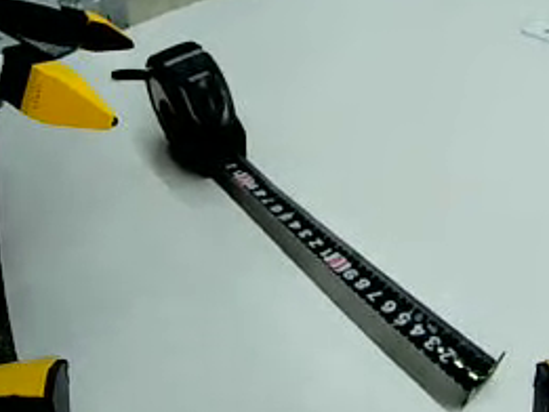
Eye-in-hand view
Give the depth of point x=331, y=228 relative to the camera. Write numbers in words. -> twenty-seven centimetres
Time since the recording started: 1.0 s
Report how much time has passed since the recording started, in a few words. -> 1.0 s
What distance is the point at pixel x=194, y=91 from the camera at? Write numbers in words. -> twenty-nine centimetres
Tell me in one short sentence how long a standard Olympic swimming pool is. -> A standard Olympic swimming pool is 50 metres long.
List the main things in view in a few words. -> Tape measure, yellow-and-black gripper fingers, white surface
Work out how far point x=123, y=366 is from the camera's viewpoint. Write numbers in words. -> twenty-two centimetres
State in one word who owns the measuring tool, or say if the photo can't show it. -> Unknown
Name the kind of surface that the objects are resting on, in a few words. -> A plain white surface
